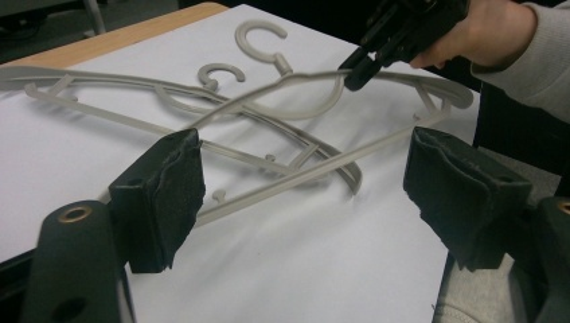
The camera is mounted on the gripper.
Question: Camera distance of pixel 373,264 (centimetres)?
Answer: Its depth is about 25.0 centimetres.

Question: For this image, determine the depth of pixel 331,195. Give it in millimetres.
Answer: 296 millimetres, roughly.

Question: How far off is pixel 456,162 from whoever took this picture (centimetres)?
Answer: 8.3 centimetres or so.

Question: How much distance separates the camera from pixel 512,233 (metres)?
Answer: Its depth is about 0.073 metres.

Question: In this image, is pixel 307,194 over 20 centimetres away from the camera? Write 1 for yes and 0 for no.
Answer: 1

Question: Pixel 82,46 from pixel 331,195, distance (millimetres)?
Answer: My estimate is 467 millimetres.

